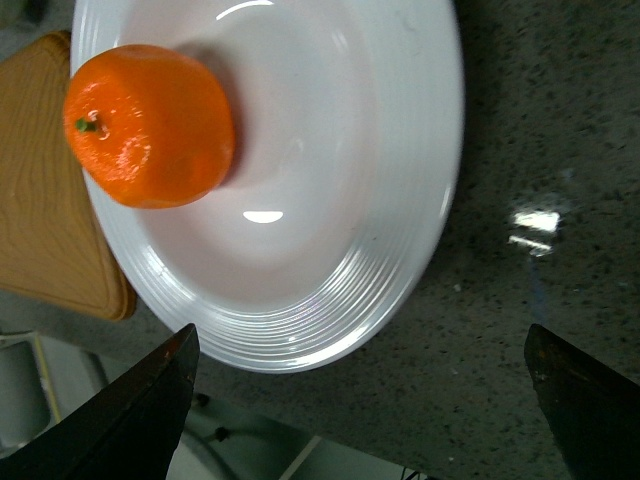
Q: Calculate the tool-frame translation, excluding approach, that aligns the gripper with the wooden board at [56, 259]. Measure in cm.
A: 23.4 cm left, 11.0 cm down
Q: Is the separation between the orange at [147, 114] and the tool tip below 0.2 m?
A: yes
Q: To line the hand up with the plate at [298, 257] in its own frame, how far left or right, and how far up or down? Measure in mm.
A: 18 mm left, 29 mm down
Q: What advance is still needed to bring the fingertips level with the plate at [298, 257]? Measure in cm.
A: 8.2 cm
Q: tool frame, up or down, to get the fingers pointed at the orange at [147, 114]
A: up
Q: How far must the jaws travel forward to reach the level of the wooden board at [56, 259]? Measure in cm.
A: 20.9 cm
